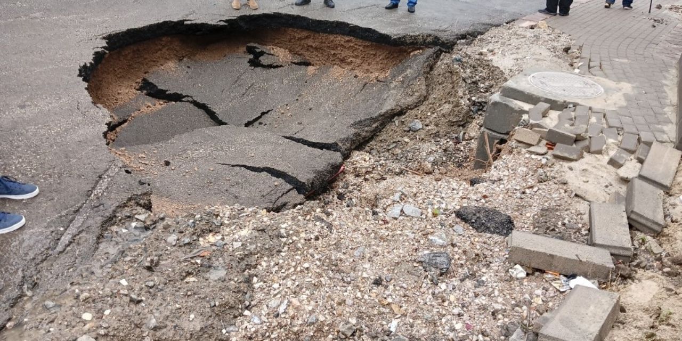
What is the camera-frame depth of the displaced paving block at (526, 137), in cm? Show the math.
Edges: (514, 132), (540, 140)
True span across the line of sight ≈ 24.2 cm
Apparent span = √((540 − 514)² + (140 − 132)²) = 27 px
Focal length ≈ 450 px
Distance = focal length × true span / apparent span = 450 × 24.2 / 27 = 403.3 cm
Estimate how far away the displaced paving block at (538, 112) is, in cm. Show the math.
Edges: (528, 119), (550, 105)
True span across the line of sight ≈ 23.6 cm
Apparent span = √((550 − 528)² + (119 − 105)²) = 26 px
Distance = focal length × true span / apparent span = 450 × 23.6 / 26 = 408.5 cm
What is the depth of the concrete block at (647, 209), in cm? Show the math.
Edges: (644, 181), (645, 233)
True span across the line of sight ≈ 36.2 cm
Apparent span = √((645 − 644)² + (233 − 181)²) = 52 px
Distance = focal length × true span / apparent span = 450 × 36.2 / 52 = 313.3 cm
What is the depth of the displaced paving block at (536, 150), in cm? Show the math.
Edges: (526, 149), (547, 152)
True span across the line of sight ≈ 18.4 cm
Apparent span = √((547 − 526)² + (152 − 149)²) = 21 px
Distance = focal length × true span / apparent span = 450 × 18.4 / 21 = 394.3 cm
